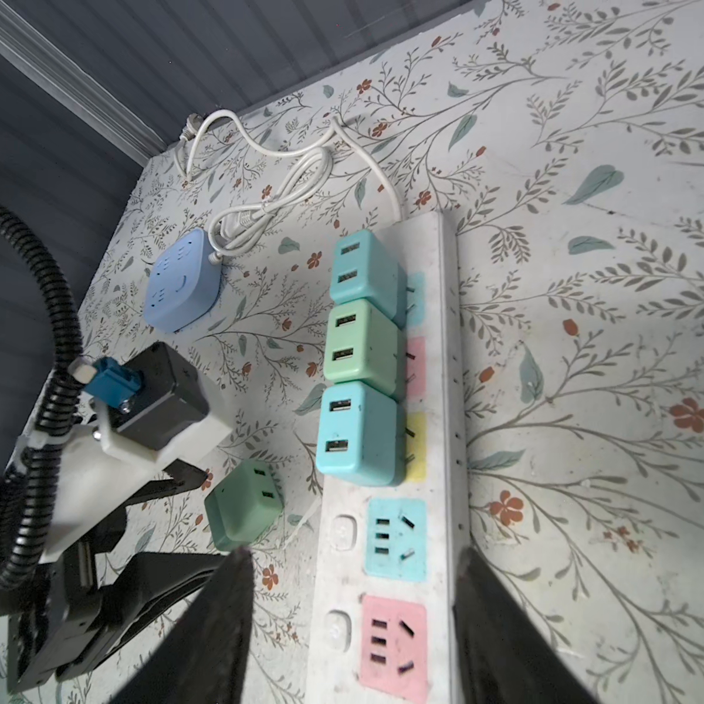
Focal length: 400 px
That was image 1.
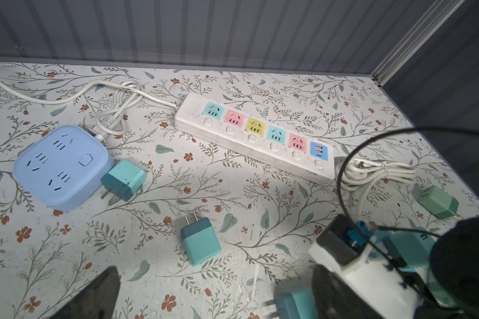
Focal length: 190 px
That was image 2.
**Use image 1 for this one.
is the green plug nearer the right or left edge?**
Left

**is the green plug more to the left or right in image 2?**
Right

